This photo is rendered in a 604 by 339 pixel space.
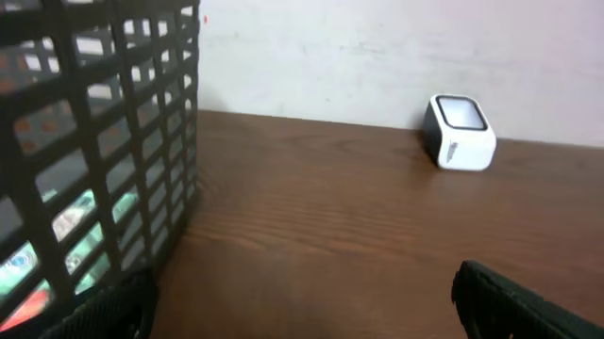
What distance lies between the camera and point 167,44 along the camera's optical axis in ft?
0.658

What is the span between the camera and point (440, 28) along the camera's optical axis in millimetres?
512

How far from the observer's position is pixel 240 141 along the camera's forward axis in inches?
19.99

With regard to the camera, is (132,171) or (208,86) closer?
(132,171)

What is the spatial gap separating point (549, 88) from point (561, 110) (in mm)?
59

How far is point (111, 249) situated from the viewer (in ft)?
0.577

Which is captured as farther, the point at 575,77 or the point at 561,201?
the point at 575,77

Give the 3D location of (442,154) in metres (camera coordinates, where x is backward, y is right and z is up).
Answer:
(-0.476, 0.216, 0.024)

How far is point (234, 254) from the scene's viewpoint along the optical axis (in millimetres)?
309

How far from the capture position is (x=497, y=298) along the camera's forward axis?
0.248 ft

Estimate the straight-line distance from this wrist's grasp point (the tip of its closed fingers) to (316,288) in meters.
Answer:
0.204

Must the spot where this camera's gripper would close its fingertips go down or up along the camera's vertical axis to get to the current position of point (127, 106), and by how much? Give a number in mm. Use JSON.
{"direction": "up", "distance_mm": 68}

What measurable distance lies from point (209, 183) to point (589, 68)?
673 millimetres

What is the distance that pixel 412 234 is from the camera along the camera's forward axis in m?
0.357

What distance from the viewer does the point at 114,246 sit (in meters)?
0.179

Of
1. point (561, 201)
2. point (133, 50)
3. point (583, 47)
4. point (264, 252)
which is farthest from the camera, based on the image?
point (583, 47)

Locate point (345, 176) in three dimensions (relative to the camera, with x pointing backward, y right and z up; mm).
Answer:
(-449, 61, -9)

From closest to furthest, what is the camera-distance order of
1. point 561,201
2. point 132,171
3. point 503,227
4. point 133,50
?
point 133,50
point 132,171
point 503,227
point 561,201

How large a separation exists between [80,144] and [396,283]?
0.277 m

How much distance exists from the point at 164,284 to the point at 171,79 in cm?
17.9

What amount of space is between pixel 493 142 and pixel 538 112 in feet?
0.693

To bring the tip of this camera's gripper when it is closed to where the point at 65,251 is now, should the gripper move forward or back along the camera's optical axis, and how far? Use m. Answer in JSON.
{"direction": "forward", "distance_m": 0.041}

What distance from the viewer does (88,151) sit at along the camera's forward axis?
139 mm

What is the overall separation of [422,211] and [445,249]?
2.53 inches

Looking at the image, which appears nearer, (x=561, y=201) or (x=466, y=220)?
(x=466, y=220)

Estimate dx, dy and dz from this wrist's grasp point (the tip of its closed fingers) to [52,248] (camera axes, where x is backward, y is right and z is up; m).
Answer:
(-0.033, -0.106, 0.001)

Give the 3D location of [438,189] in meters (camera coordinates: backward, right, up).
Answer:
(-0.437, 0.192, -0.028)
